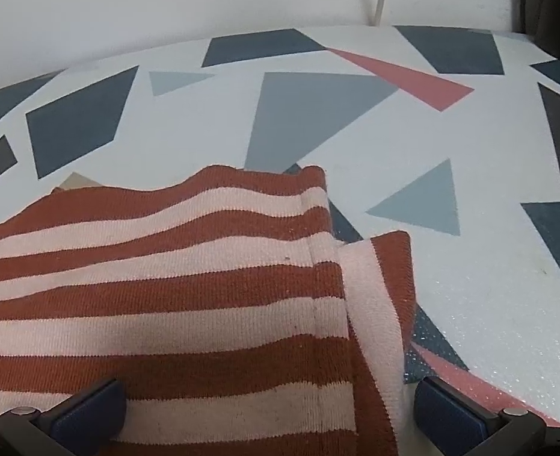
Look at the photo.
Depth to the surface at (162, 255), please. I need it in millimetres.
195 millimetres
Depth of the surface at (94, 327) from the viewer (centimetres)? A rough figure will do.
17 centimetres
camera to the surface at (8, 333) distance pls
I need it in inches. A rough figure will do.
7 inches
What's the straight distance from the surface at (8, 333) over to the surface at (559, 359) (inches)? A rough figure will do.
9 inches
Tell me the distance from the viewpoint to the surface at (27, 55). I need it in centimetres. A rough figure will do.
43 centimetres
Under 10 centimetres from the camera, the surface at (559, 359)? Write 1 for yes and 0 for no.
0
